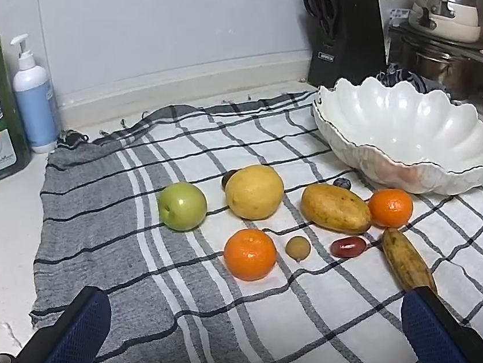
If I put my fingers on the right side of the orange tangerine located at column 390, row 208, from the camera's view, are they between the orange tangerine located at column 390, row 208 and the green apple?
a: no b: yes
a
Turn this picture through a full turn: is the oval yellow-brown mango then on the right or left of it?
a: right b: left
a
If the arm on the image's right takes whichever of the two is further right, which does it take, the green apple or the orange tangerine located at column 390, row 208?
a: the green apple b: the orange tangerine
b
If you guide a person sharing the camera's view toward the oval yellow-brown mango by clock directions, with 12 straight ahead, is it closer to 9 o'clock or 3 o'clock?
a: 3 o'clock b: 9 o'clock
a
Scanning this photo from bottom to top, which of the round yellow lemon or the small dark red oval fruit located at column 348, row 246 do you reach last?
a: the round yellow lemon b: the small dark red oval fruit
a
